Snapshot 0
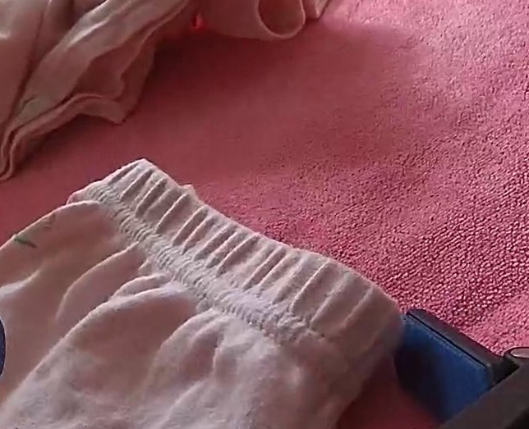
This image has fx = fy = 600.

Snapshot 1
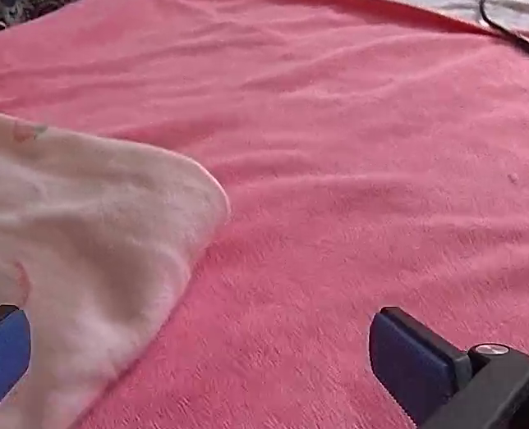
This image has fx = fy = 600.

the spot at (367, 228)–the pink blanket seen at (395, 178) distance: 39 mm
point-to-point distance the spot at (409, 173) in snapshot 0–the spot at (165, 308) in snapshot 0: 96 mm
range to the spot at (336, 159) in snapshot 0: 219 mm
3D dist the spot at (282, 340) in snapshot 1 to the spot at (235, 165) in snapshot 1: 116 mm
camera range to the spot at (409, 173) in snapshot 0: 198 mm
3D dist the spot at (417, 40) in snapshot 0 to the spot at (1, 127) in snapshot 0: 218 mm
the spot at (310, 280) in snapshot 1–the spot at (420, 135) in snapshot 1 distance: 122 mm
